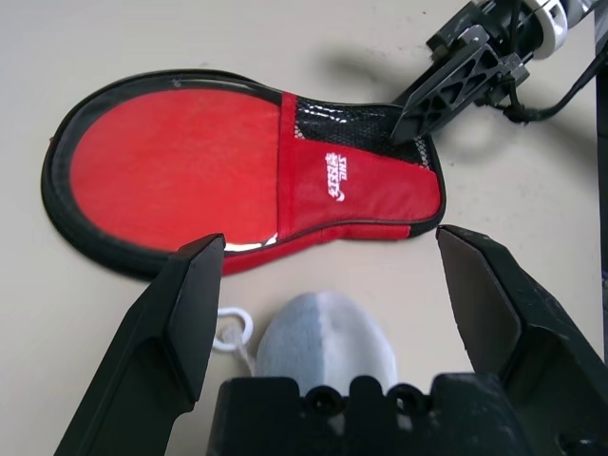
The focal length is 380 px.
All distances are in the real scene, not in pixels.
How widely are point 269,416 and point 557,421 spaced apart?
0.05 metres

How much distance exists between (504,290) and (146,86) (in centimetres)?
29.2

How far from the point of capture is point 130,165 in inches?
9.92

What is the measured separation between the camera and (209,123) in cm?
28.3

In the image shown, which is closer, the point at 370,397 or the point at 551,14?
the point at 370,397

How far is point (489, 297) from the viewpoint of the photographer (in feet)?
0.29

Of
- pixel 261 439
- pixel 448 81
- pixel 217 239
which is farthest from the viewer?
pixel 448 81

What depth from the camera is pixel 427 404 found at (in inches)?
2.47

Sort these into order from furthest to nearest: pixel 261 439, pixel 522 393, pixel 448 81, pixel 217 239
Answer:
pixel 448 81, pixel 217 239, pixel 522 393, pixel 261 439

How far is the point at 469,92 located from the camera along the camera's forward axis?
11.10 inches

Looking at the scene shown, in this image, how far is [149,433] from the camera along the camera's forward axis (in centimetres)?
7.6

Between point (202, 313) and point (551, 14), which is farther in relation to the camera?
point (551, 14)

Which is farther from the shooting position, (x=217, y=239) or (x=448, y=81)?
(x=448, y=81)

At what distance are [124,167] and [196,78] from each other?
0.331 feet

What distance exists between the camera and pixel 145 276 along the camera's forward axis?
8.69 inches

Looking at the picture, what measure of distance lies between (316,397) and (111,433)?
0.116 ft

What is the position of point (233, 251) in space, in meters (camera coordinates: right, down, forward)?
(-0.044, 0.013, 0.232)

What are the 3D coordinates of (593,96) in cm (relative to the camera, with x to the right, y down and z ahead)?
(32.5, -15.0, 41.8)

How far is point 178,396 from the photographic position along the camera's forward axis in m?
0.09

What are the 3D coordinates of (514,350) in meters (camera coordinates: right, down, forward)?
(0.043, 0.025, 0.077)

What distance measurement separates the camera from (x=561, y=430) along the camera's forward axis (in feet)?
0.22

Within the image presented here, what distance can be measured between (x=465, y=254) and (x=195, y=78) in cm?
27.1

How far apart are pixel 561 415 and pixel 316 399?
0.05m
